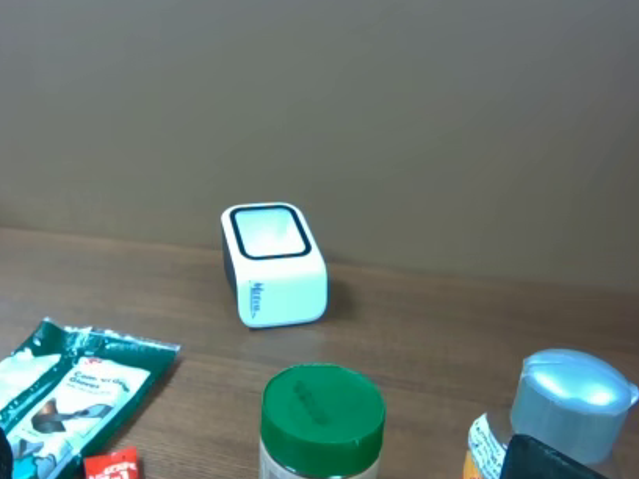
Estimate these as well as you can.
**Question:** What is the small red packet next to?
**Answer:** It is next to the dark green and white packet.

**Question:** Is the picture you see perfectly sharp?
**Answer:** No, it is a little soft, and the small print is hard to read.

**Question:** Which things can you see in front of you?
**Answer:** I can see a green and white packet, a small red packet, a white rounded box-like object, a container with a green lid, and a translucent bluish cap-like object with an orange and white item beside it.

**Question:** Give the straight-line distance between the point at (320, 453) and the tool tip. I need it in cm. Tell me briefly.
**Answer:** 16.3 cm, roughly.

